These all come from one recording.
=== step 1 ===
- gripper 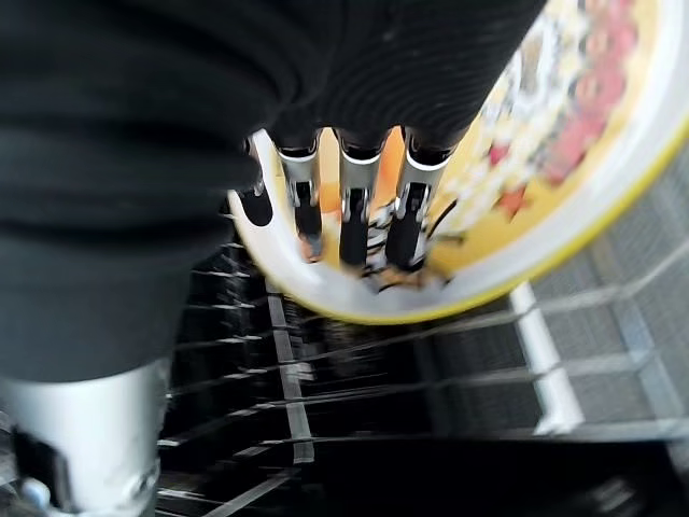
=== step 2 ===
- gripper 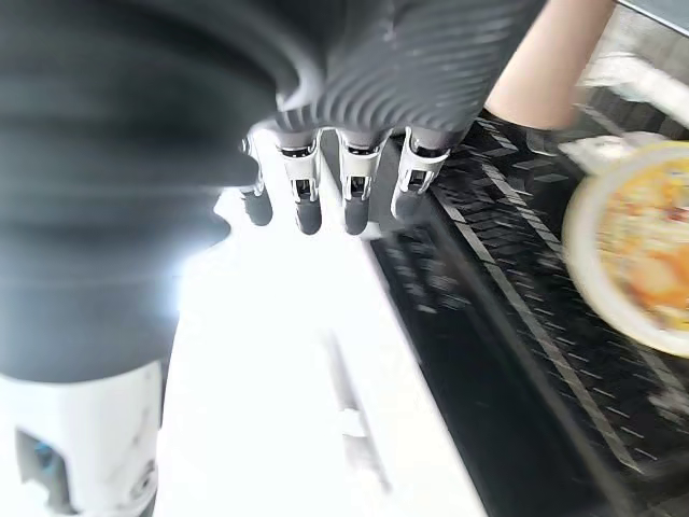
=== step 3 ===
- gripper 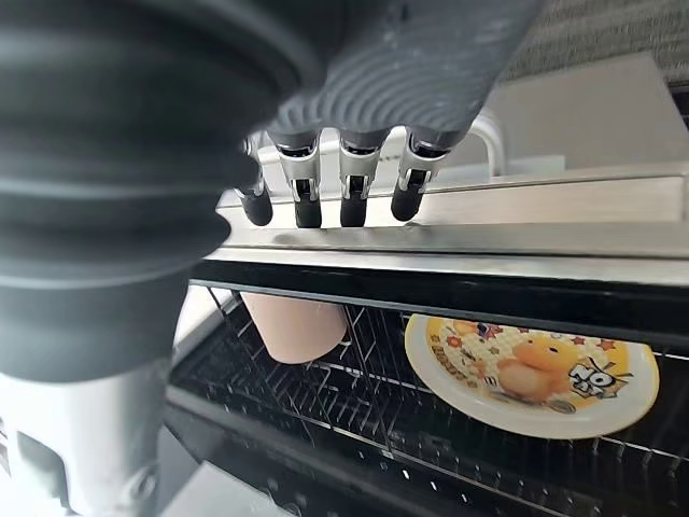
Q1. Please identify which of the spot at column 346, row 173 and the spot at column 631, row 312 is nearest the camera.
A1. spot at column 631, row 312

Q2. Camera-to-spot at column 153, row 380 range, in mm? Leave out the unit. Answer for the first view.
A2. 81

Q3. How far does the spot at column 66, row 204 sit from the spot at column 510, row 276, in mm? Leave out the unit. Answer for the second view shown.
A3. 413

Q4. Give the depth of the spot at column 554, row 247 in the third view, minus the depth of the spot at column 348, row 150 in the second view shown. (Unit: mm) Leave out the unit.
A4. -46

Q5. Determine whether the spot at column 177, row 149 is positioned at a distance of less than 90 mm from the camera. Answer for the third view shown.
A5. Yep

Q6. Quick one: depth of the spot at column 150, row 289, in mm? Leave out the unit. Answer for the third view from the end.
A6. 62

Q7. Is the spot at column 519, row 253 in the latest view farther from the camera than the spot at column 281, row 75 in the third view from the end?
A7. Yep

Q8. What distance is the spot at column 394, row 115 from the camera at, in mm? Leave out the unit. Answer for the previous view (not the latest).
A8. 86

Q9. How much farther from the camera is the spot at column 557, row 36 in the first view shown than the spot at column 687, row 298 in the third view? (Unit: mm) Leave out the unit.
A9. 58

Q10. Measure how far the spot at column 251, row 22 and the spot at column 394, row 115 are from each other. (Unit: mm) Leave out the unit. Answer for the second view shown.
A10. 54

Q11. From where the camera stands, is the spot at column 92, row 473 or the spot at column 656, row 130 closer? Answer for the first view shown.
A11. spot at column 92, row 473

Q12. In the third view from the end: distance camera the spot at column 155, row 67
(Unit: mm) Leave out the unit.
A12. 47

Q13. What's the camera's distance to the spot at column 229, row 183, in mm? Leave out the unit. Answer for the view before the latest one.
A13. 65

